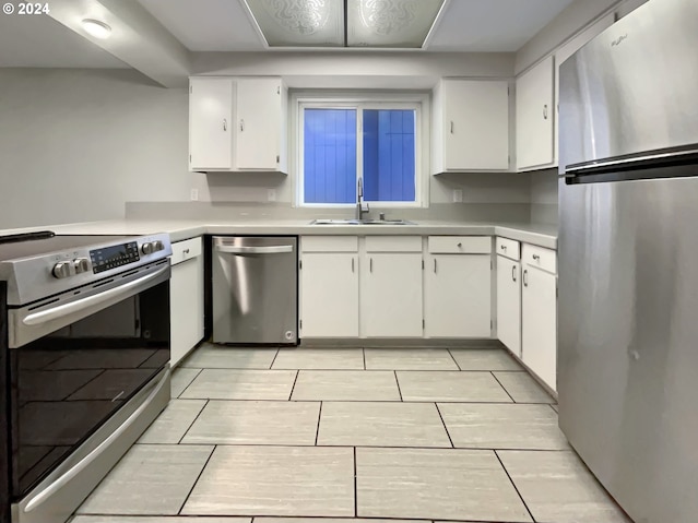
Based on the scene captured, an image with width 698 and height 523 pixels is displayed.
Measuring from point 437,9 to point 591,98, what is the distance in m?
1.49

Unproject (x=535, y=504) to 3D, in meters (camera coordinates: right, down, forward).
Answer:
(0.63, 0.82, 1.55)

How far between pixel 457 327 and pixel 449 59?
196 cm

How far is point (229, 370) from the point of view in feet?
9.28

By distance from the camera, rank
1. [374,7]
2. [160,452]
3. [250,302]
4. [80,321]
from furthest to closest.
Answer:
[250,302] > [374,7] > [160,452] > [80,321]

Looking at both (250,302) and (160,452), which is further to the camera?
(250,302)

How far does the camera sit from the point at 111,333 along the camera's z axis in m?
1.71

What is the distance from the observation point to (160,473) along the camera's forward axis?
173cm

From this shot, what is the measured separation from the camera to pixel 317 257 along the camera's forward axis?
3.21 m

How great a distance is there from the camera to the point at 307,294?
10.6 feet

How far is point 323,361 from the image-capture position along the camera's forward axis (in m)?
3.00

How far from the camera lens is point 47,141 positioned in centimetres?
376

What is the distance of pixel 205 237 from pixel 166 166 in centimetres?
98

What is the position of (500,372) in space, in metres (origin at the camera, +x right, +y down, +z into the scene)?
(0.92, 0.68, 2.80)

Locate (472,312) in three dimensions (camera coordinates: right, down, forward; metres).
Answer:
(0.86, 0.36, 3.22)

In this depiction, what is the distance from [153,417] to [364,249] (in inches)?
66.4

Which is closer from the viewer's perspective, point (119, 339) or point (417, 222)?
point (119, 339)

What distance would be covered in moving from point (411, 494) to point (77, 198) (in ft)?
11.7

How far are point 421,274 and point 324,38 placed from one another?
68.6 inches

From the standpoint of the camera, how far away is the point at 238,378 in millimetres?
2702

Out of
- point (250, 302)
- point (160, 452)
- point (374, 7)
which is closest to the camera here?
point (160, 452)

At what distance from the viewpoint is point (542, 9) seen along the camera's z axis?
274 centimetres
